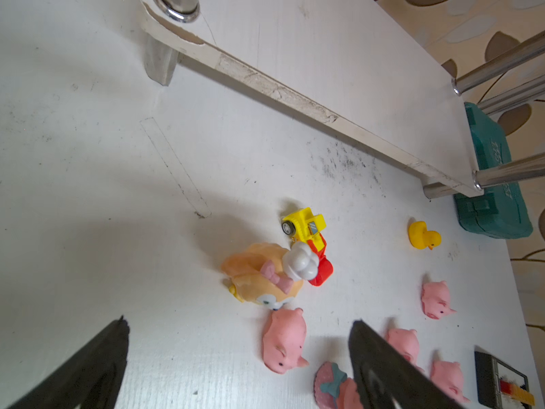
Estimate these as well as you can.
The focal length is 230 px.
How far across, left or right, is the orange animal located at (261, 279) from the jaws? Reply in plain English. About 1.4 centimeters to the right.
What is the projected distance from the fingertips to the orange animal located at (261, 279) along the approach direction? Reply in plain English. 4.7 centimeters in the pointing direction.
